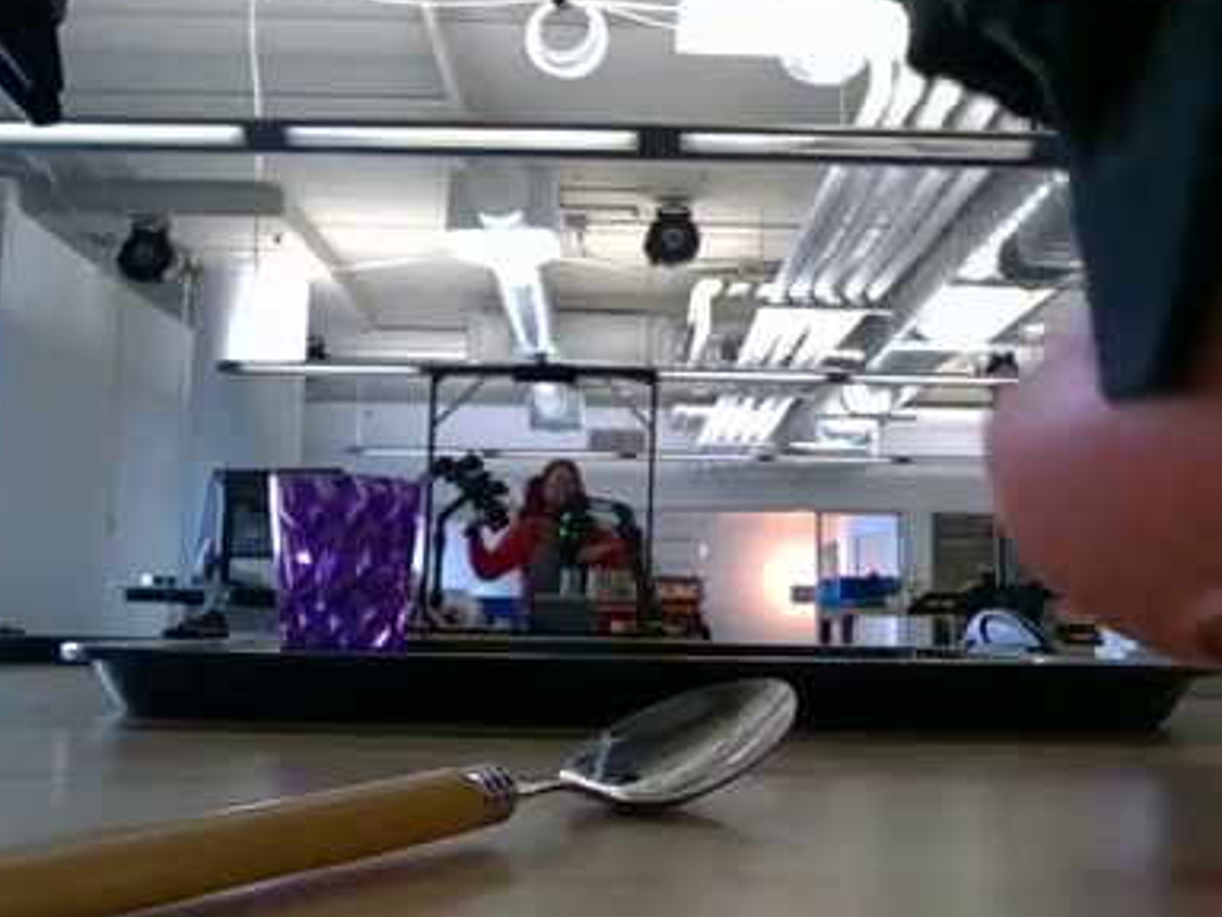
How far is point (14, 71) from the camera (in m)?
0.401
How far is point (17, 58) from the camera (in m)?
0.382
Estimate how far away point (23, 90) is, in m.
0.400
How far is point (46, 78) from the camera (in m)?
0.384
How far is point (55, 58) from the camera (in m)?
0.385
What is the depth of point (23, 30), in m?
0.379
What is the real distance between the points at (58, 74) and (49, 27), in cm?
1.7
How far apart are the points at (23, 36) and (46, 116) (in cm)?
3.1
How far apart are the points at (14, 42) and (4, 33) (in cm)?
0.4
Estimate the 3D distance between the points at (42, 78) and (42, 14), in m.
0.023
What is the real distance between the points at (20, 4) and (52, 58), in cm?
2.0
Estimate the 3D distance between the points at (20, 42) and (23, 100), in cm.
2.6
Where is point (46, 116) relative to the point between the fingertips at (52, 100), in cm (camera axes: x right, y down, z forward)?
-0.6, 0.3, 0.7
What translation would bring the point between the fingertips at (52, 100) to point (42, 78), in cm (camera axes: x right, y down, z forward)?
0.3, -0.3, -1.3
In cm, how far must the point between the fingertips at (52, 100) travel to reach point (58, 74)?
1.4
